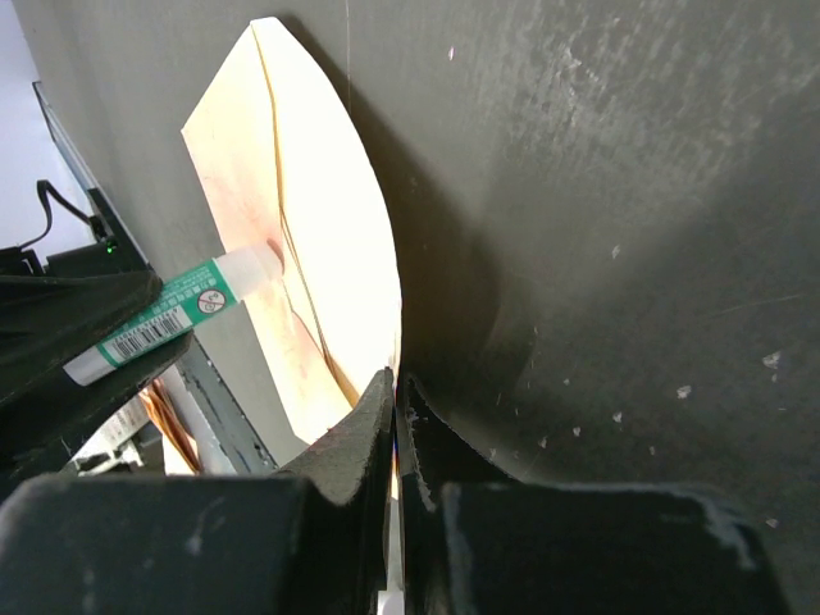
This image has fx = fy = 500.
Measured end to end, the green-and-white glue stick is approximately 8.0 centimetres.
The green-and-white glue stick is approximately 1.6 centimetres in width.
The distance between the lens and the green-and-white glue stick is 17.7 centimetres.
